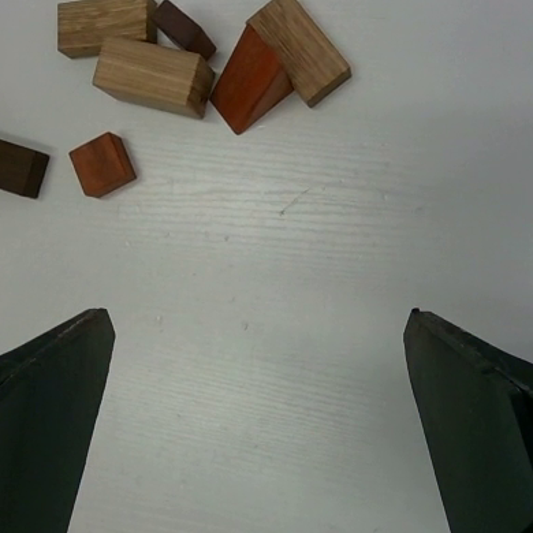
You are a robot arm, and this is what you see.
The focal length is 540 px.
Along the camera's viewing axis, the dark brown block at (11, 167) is 0.328 m out.
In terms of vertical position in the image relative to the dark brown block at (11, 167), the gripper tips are further down.
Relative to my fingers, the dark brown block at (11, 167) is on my left.
